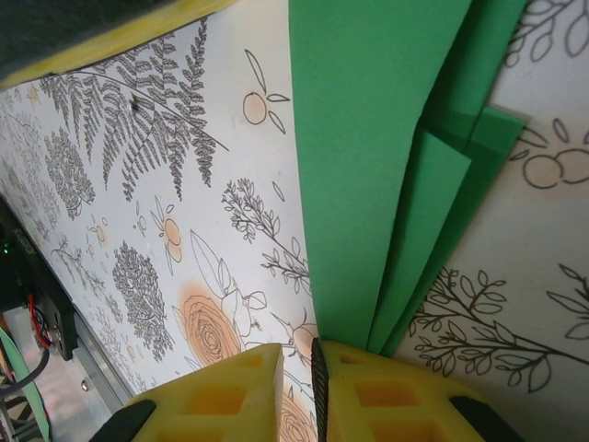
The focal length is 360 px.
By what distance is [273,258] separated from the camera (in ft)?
0.328

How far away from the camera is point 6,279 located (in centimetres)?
31.1

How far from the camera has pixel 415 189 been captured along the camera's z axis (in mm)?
65

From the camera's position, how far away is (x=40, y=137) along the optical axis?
22.2 cm

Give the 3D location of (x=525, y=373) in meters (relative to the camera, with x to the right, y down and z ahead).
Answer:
(0.040, 0.027, 0.062)

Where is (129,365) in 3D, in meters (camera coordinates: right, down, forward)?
(-0.103, 0.089, 0.220)

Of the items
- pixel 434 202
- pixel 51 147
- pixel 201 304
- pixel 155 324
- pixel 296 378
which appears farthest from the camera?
pixel 51 147

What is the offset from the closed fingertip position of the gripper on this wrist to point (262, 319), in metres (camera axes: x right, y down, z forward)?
(-0.012, -0.005, 0.018)

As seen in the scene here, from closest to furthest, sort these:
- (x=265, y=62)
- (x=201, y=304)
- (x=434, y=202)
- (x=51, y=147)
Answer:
(x=434, y=202)
(x=265, y=62)
(x=201, y=304)
(x=51, y=147)

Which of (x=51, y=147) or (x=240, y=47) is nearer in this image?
(x=240, y=47)

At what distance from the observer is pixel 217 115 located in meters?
0.100

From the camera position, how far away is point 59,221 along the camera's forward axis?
24.3 centimetres

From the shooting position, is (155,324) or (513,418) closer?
(513,418)

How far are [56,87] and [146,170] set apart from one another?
3.59 inches

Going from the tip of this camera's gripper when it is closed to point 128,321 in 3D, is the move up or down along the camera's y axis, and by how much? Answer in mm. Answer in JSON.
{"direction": "down", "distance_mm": 21}

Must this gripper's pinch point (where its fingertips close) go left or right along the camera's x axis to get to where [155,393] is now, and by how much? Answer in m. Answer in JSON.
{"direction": "left", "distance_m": 0.027}

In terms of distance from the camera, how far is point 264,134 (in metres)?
0.090

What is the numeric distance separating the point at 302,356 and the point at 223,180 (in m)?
0.056

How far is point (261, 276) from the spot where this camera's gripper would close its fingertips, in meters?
0.026

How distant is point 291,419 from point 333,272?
63 mm

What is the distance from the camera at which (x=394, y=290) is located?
7.4cm

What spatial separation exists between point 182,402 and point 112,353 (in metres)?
0.213

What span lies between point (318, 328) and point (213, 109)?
0.066 m

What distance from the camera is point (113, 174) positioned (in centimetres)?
16.0

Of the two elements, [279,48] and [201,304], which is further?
[201,304]

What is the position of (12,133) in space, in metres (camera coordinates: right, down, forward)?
(-0.217, -0.066, 0.270)
